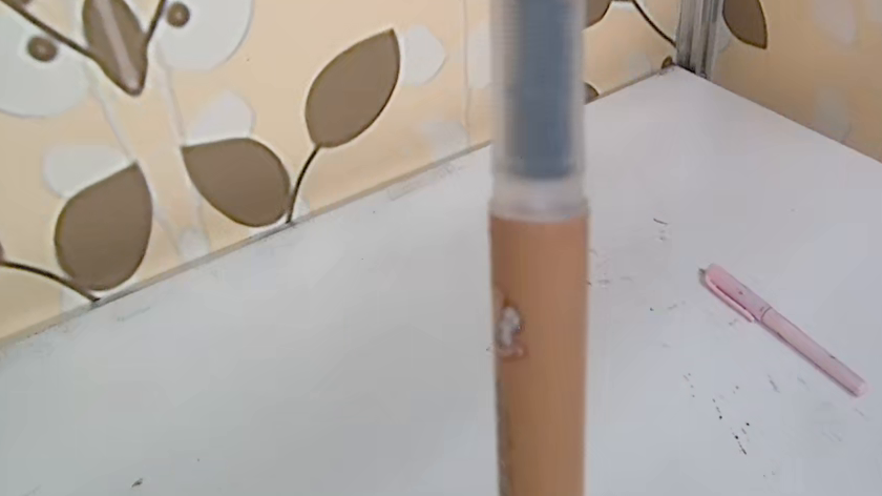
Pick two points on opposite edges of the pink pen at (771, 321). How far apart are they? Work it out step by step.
Physical size ≈ 13.6 cm
Edges: (704, 270), (861, 391)
Apparent size = sqrt((861 - 704)^2 + (391 - 270)^2) = 198 px
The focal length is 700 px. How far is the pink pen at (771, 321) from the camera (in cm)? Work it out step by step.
Depth = focal length * physical size / apparent size = 700 * 13.6 / 198 = 48.1 cm
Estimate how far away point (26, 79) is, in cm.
48.2
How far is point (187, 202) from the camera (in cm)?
58.3
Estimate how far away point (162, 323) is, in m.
0.526
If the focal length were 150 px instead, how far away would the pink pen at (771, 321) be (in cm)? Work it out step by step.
Depth = focal length * physical size / apparent size = 150 * 13.6 / 198 = 10.3 cm
